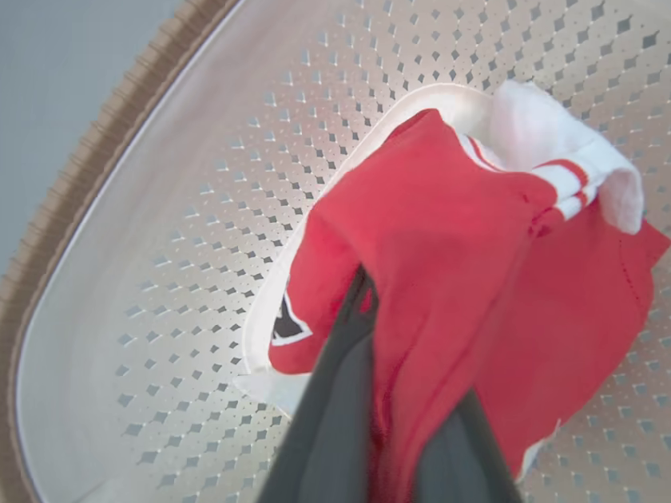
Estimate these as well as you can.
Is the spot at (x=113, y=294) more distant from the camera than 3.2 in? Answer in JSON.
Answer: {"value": true}
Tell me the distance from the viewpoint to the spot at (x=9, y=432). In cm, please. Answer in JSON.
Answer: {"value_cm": 13.5}
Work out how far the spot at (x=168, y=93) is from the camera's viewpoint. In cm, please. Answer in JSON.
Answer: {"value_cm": 13.8}
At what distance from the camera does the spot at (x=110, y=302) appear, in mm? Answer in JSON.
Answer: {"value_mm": 160}
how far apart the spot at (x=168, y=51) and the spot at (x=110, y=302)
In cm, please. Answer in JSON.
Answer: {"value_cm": 9.7}
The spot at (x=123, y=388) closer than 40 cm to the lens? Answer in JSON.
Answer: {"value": true}
